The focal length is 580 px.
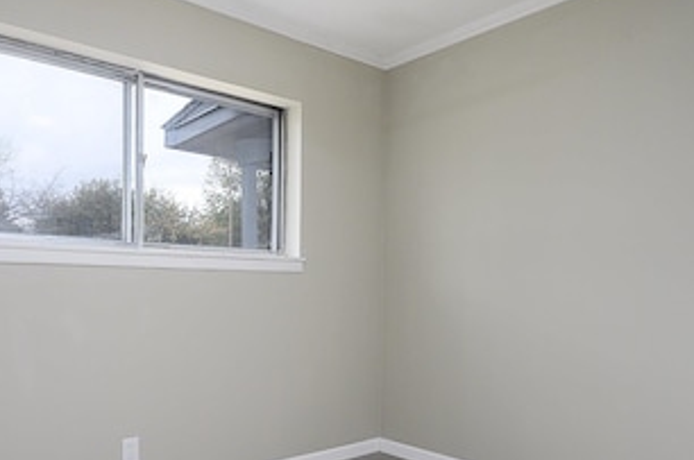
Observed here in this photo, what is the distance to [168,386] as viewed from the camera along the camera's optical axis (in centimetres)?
266

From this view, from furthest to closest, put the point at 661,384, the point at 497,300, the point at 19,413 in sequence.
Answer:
the point at 497,300, the point at 661,384, the point at 19,413

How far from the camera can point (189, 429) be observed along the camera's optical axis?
272 centimetres

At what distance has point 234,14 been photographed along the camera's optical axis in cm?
310

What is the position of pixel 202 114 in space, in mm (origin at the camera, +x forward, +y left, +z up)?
(3128, 780, 594)

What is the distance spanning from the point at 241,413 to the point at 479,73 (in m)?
2.24

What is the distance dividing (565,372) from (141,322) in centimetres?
205

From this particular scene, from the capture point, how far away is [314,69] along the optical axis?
11.5ft

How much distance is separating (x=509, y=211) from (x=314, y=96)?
4.13 ft

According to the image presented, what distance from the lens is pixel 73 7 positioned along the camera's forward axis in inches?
99.1

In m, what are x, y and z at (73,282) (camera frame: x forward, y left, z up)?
(2.39, 1.19, -0.23)

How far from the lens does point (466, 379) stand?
3299 mm

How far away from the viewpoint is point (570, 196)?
9.89ft

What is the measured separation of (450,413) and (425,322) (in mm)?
544

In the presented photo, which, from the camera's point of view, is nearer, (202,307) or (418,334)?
(202,307)

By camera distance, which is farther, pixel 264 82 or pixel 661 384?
pixel 264 82

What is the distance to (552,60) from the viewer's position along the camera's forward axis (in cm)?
314

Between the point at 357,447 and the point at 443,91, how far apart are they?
7.13ft

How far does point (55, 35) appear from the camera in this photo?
8.02 ft

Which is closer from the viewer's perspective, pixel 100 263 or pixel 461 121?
pixel 100 263

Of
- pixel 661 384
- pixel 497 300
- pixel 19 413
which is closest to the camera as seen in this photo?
pixel 19 413

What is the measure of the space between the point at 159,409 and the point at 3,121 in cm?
144

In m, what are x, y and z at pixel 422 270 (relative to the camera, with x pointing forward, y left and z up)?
(3.58, -0.43, -0.27)
